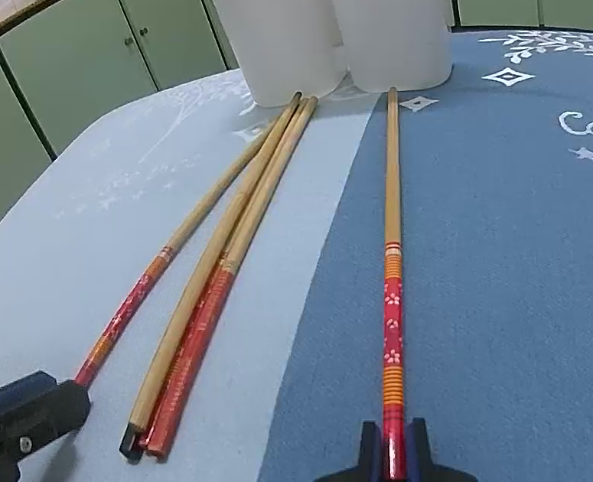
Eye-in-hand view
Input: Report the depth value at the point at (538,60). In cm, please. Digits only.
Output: 27.6
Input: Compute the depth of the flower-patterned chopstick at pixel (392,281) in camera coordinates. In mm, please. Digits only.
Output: 157
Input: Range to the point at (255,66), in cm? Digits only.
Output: 31.0
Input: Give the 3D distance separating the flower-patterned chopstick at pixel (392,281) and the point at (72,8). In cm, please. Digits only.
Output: 164.9
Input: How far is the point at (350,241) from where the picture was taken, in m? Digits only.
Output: 0.185
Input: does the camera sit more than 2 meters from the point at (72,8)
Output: No
